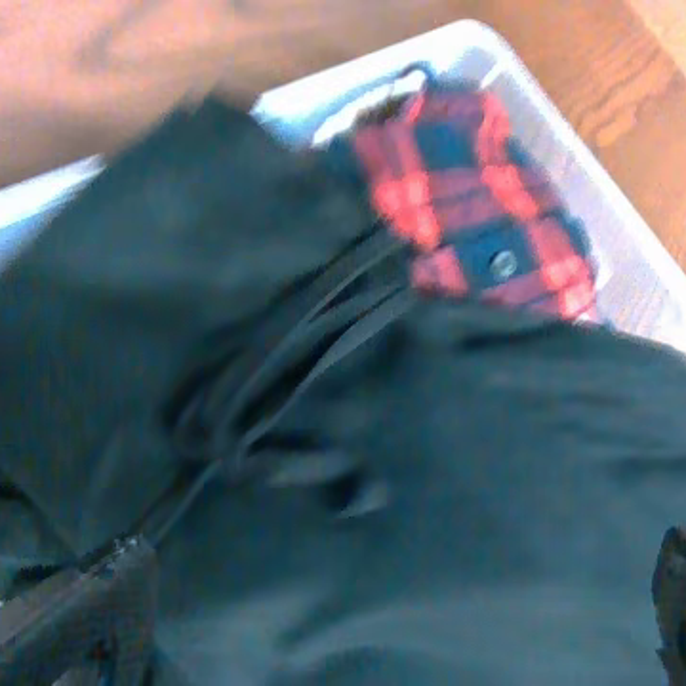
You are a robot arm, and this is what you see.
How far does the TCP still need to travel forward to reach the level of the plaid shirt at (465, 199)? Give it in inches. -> About 9.0 in.
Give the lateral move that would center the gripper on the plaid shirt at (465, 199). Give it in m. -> About 0.036 m to the right.
